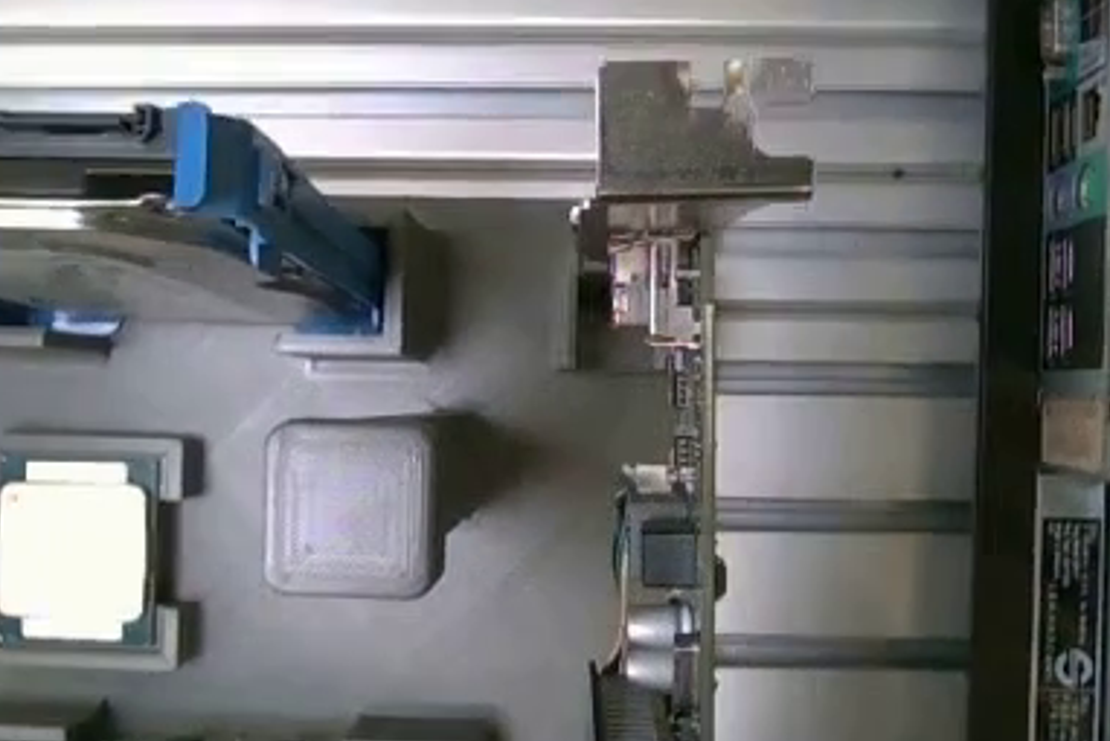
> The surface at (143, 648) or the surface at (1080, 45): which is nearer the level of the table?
the surface at (143, 648)
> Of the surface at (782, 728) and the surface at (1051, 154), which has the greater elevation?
the surface at (1051, 154)
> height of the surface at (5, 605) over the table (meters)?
0.022 m
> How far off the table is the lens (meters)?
0.334 m
